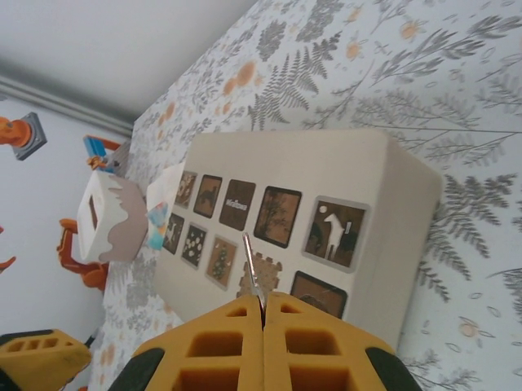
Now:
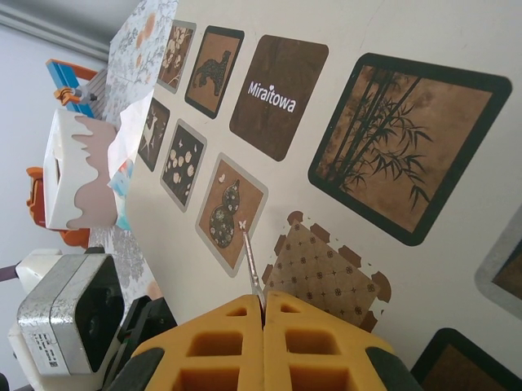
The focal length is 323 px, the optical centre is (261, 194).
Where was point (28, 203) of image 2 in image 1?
[58, 248]
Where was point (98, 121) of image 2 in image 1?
[124, 180]
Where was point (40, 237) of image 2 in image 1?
[62, 280]
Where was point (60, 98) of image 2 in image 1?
[91, 164]
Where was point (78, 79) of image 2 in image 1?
[106, 150]
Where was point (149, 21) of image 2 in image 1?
[170, 108]
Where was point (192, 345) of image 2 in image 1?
on the gripper
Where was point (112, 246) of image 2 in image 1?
[132, 277]
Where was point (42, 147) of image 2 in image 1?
[73, 202]
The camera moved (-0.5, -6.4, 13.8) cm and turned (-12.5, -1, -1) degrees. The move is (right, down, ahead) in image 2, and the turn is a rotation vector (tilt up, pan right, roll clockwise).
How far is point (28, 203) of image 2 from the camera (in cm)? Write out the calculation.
Same point in image 1: (58, 248)
Lens distortion: small
Corrected for the turn = (58, 248) rotated by (12.5, 1, 1) degrees = (68, 173)
Shift in x = 68 - 28 = 40 px
Pixels from centre = 68 - 261 = -193 px
Depth = (focal length * move right - pixels from centre * move ahead) / shift = (323 * (-0.5) - (-193) * 13.8) / 40 = (-161.5 - (-2663.4)) / 40 = 2501.9 / 40 = 62.5 cm
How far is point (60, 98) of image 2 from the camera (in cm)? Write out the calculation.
Same point in image 1: (91, 164)
Lens distortion: small
Corrected for the turn = (91, 164) rotated by (12.5, 1, 1) degrees = (92, 88)
Shift in x = 92 - 60 = 32 px
Pixels from centre = 92 - 261 = -169 px
Depth = (focal length * move right - pixels from centre * move ahead) / shift = (323 * (-0.5) - (-169) * 13.8) / 32 = (-161.5 - (-2332.2)) / 32 = 2170.7 / 32 = 67.8 cm
